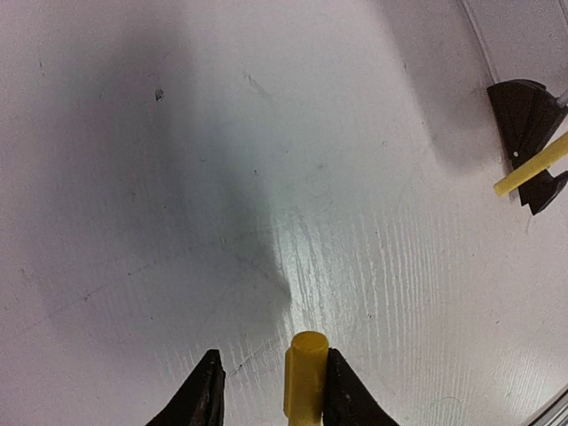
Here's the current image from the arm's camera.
Prompt: What's the depth of the yellow cap at 307,372 in this frame?
[A] 17 millimeters
[B] 170 millimeters
[C] 36 millimeters
[D] 78 millimeters
Response: D

Prompt: Distance, the point at 196,213 to the yellow cap at 307,372?
[A] 70 millimeters
[B] 180 millimeters
[C] 112 millimeters
[D] 290 millimeters
Response: A

Prompt: Along the viewing direction, how far away is the point at 322,68?
[A] 116 millimeters
[B] 61 millimeters
Response: A

Prompt: What distance is the point at 100,371 from the camera at?
[A] 969 millimeters
[B] 112 millimeters
[C] 472 millimeters
[D] 230 millimeters
Response: B

Prompt: How far from the camera would you say the point at 390,103 is?
[A] 38 millimeters
[B] 68 millimeters
[C] 122 millimeters
[D] 220 millimeters
Response: C

